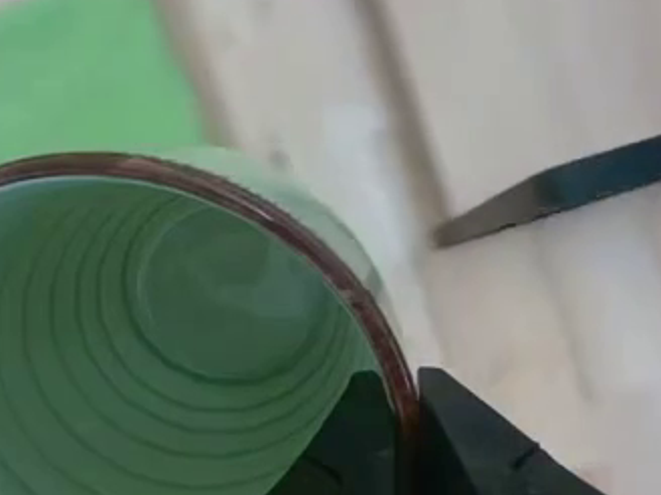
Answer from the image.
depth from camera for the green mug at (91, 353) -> 149 millimetres
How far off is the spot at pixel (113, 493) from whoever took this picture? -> 137 millimetres
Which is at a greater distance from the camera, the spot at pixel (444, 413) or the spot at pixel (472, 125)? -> The spot at pixel (472, 125)
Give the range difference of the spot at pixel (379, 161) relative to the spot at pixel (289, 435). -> 223 millimetres
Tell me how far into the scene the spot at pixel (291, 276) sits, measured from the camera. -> 160 millimetres
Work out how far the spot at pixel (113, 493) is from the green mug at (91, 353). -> 32 millimetres
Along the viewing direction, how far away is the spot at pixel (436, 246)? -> 368 millimetres
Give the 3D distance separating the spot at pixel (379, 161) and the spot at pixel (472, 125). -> 62 millimetres
